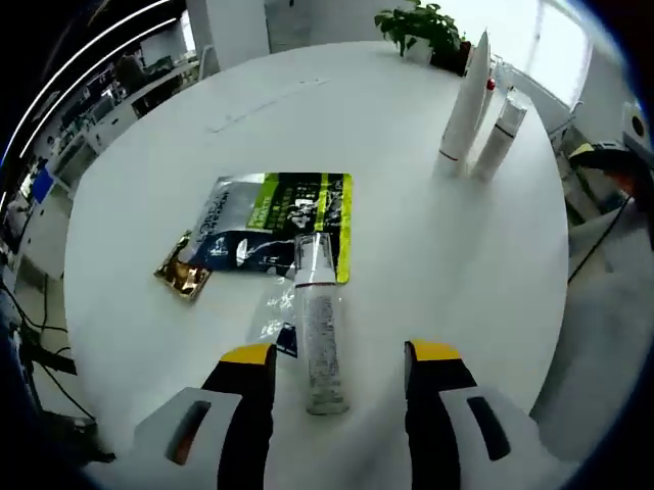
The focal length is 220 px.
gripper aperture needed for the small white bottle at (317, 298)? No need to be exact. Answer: 3 cm
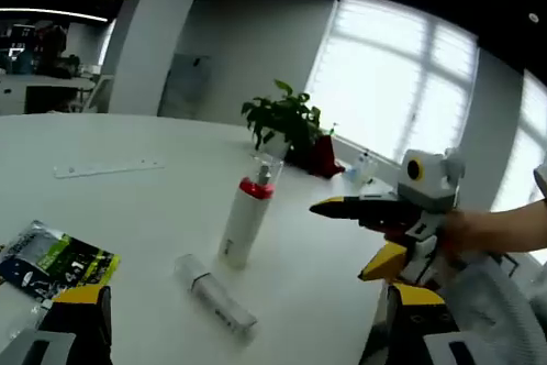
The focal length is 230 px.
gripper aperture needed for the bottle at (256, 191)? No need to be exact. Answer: 4 cm
